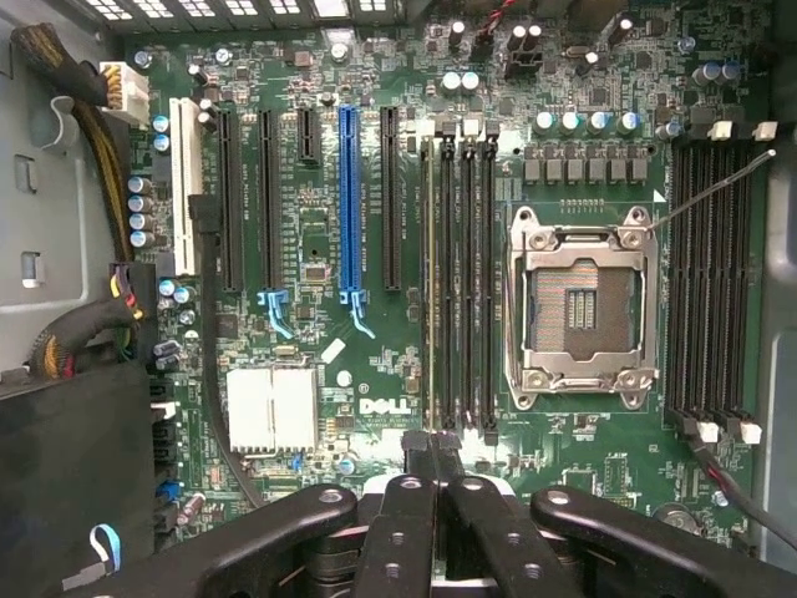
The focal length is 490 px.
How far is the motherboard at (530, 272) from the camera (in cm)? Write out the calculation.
True span ≈ 31.0 cm
Opposite edges: (158, 272), (760, 272)
Span in the image = 760 − 158 = 602 px
Distance = focal length × true span ÷ span in the image = 490 × 31.0 ÷ 602 = 25.2 cm
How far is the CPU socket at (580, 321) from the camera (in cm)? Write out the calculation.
True span ≈ 8.3 cm
Opposite edges: (580, 227), (580, 391)
Span in the image = 391 − 227 = 164 px
Distance = focal length × true span ÷ span in the image = 490 × 8.3 ÷ 164 = 24.8 cm
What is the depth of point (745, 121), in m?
0.242
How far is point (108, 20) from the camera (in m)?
0.237
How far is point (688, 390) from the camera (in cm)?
24.8
